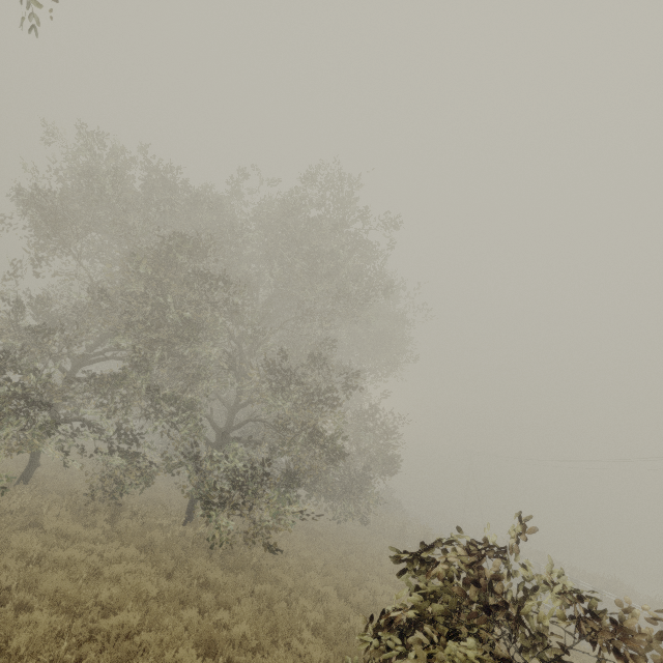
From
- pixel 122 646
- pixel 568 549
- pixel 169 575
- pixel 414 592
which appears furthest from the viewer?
pixel 568 549

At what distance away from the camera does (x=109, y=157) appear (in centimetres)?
1354

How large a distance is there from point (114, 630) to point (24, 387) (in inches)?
275

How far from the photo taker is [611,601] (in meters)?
23.5

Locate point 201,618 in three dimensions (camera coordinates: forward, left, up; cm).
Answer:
(730, 286, -633)

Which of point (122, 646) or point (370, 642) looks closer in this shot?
point (370, 642)

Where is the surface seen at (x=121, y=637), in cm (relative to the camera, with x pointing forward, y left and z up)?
(593, 375, -548)

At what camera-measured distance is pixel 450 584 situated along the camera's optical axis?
414 centimetres

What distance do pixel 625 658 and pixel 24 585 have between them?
10.1 meters

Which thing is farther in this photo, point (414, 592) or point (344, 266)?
point (344, 266)

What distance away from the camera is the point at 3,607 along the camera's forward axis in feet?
20.4

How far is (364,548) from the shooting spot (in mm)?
18859

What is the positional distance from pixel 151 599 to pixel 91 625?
69.7 inches

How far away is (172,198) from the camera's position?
13547mm

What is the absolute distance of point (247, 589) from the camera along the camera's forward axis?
30.1 feet

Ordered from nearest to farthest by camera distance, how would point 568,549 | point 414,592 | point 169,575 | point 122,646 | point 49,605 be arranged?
point 414,592 < point 122,646 < point 49,605 < point 169,575 < point 568,549

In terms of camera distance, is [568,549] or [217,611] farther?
[568,549]

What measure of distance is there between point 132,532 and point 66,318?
9307 millimetres

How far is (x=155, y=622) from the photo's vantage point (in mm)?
6578

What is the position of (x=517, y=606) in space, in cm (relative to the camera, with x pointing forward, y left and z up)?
(457, -256, -379)

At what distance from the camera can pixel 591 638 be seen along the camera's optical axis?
382 centimetres

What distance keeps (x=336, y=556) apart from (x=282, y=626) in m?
7.98

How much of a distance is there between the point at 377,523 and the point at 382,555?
28.4 feet
